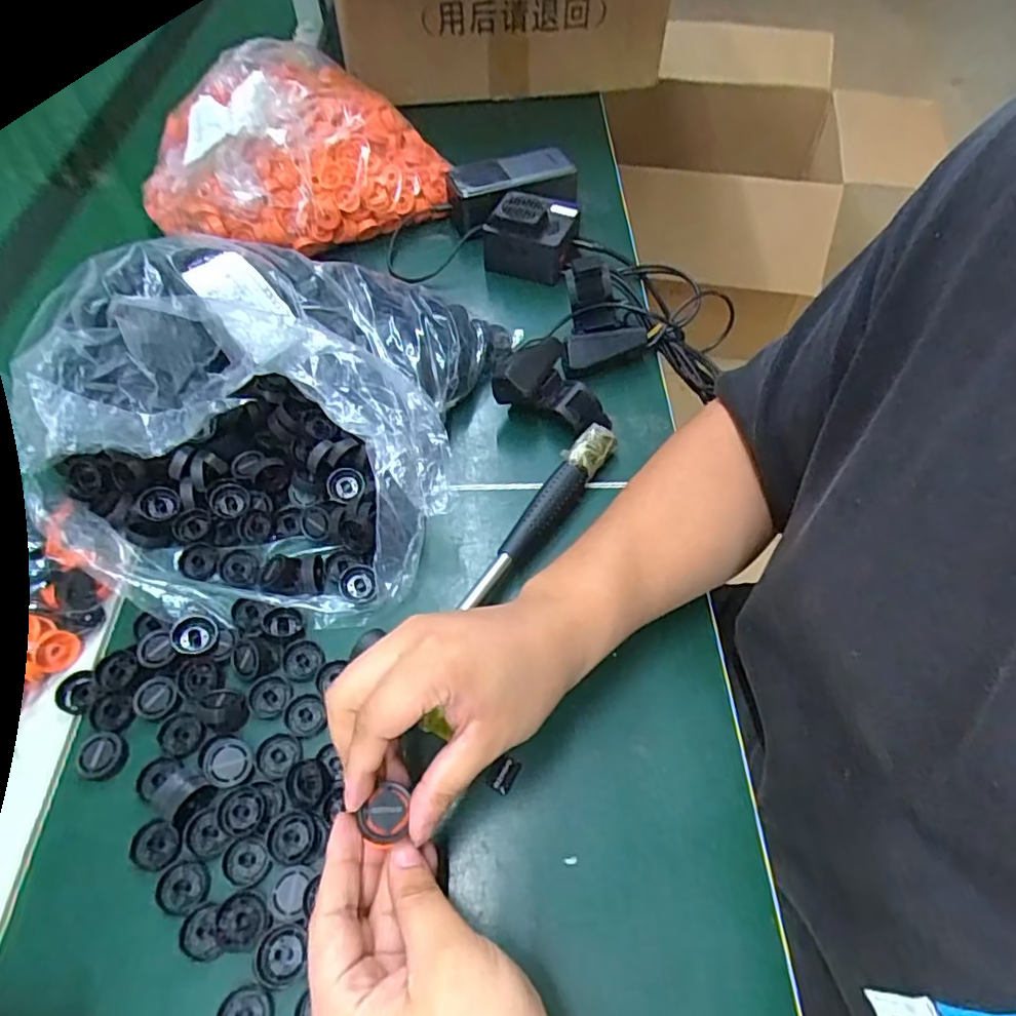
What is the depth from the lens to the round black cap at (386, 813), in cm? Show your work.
Edges: (383, 780), (383, 846)
Physical size across the view ≈ 3.0 cm
Size in the image = 846 − 780 = 66 px
Focal length ≈ 630 px
Depth = focal length × physical size ÷ size in the image = 630 × 3.0 ÷ 66 = 28.6 cm
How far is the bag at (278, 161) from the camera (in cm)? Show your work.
Edges: (142, 188), (447, 188)
Physical size across the view ≈ 31.5 cm
Size in the image = 447 − 142 = 305 px
Depth = focal length × physical size ÷ size in the image = 630 × 31.5 ÷ 305 = 65.1 cm
